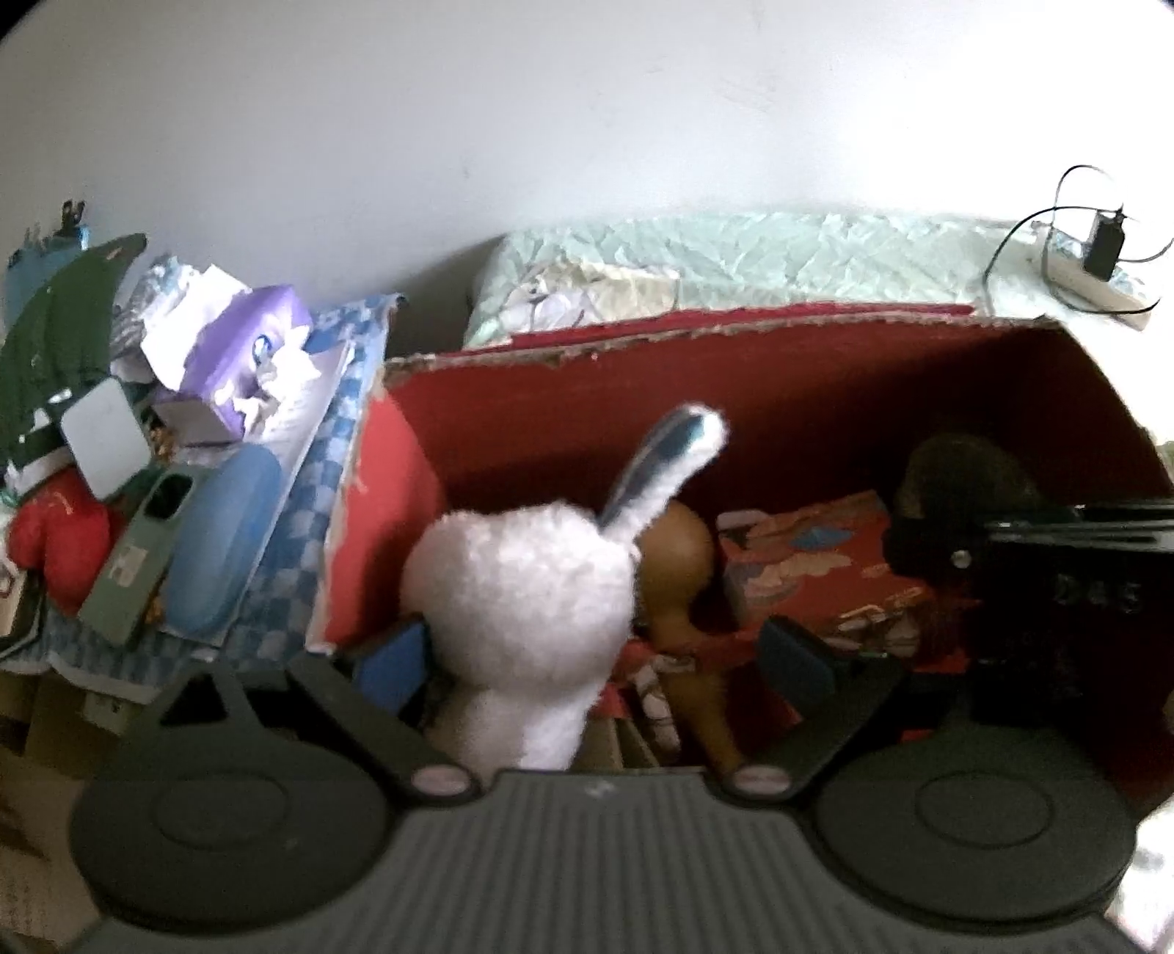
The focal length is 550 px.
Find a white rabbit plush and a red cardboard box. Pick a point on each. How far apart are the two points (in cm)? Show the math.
White rabbit plush: pixel (523, 597), depth ≈ 13.7 cm
Red cardboard box: pixel (829, 395), depth ≈ 20.8 cm
Offset in the image plane ≈ 13.0 cm
Depth offset = 20.8 - 13.7 = 7.1 cm
Distance = √(offset in the image plane² + depth offset²) = √(13.0² + 7.1²) = 14.8 cm
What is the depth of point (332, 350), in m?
0.434
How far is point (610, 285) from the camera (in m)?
0.427
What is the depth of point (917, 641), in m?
0.177
